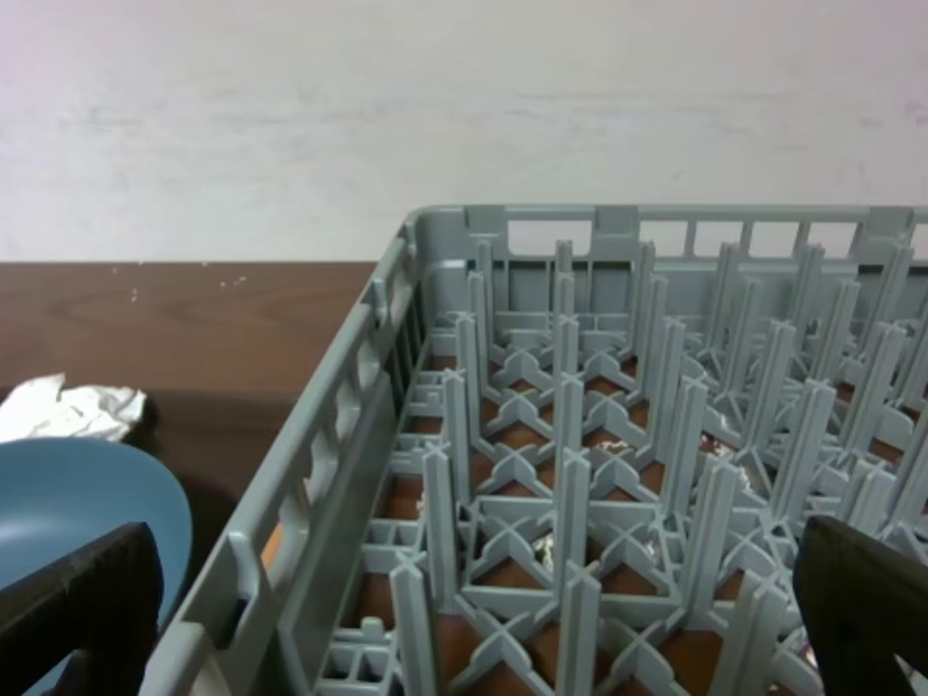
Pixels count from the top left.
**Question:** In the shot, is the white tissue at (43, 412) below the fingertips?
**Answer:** no

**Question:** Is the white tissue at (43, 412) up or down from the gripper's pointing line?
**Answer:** down

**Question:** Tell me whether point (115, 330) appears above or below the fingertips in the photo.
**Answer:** above

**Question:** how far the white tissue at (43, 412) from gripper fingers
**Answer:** 0.391 m

